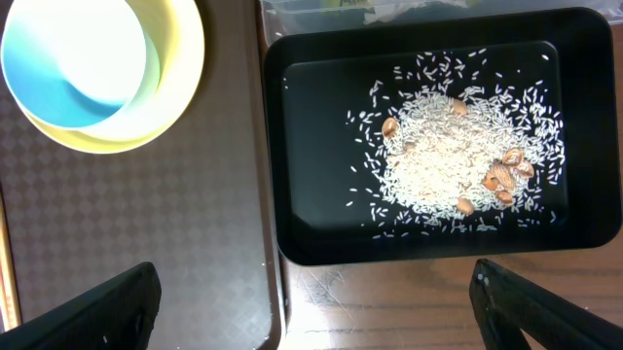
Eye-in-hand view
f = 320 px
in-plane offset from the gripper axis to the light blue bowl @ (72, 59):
0.222 m left and 0.047 m up
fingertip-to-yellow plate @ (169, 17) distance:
0.284 m
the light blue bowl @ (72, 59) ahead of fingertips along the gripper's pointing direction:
0.235 m
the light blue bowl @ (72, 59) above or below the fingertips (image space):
Above
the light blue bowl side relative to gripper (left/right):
Left
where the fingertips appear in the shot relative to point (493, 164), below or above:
Below
